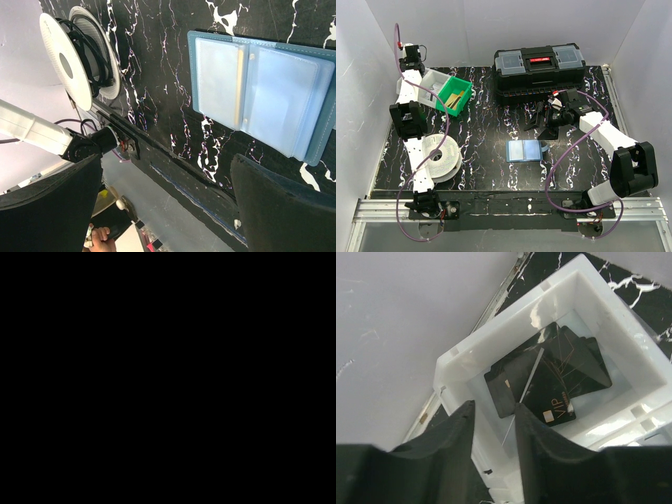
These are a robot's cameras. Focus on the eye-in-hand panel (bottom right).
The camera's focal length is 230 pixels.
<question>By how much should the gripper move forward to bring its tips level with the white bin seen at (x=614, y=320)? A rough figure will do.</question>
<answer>6 centimetres.</answer>
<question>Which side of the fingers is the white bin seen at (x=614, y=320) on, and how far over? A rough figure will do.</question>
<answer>Right: 9 centimetres.</answer>
